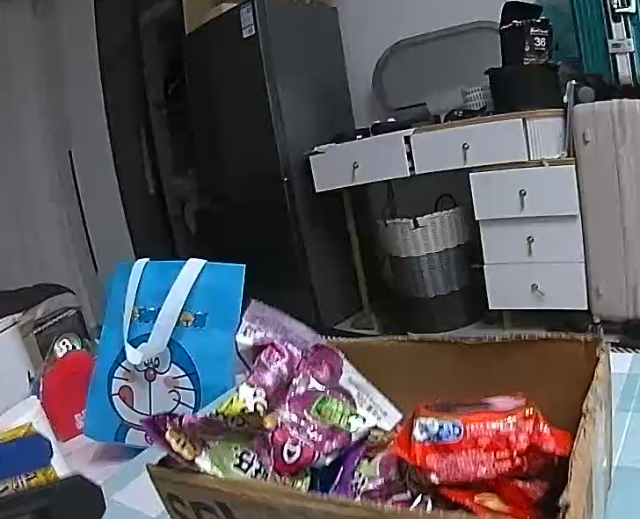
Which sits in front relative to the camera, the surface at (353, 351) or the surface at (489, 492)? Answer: Going with the surface at (489, 492).
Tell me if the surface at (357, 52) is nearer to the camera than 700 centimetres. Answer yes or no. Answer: Yes
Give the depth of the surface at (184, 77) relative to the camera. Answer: The depth is 304 centimetres.
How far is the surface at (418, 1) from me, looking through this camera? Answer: The depth is 253 centimetres.
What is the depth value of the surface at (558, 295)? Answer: Its depth is about 200 centimetres.
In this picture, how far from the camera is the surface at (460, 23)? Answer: Approximately 244 centimetres.
